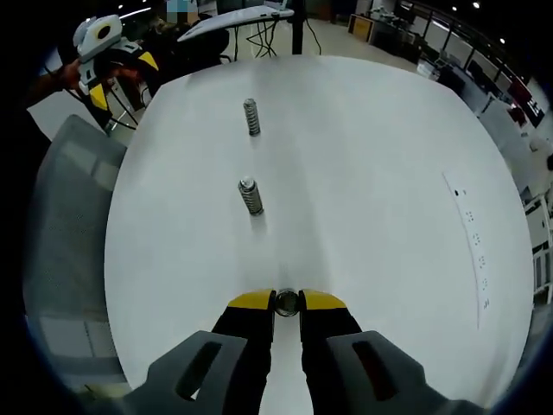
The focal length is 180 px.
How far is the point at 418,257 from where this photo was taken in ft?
0.567

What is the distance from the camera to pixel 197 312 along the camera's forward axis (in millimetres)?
154

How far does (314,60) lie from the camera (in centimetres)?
36.3

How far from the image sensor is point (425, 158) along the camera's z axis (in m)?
0.232

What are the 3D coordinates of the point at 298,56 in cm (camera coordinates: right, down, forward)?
(4.2, -42.8, 37.1)

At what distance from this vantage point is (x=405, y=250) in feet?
0.580

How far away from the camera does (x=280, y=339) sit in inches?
5.73

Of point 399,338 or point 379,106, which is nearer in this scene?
point 399,338

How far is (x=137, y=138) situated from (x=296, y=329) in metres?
0.413

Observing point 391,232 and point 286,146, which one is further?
point 286,146

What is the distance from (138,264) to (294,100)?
0.343 m

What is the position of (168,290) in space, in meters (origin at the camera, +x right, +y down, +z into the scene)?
(-0.129, 0.089, 0.161)

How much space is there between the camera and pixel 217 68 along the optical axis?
1.153ft

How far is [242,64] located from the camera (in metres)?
0.353

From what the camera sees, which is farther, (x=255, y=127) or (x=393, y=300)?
(x=255, y=127)

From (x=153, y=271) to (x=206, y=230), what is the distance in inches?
3.49

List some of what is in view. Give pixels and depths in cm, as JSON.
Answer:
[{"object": "spring", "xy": [287, 302], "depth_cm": 11.0}]

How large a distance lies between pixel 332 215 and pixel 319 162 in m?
0.072
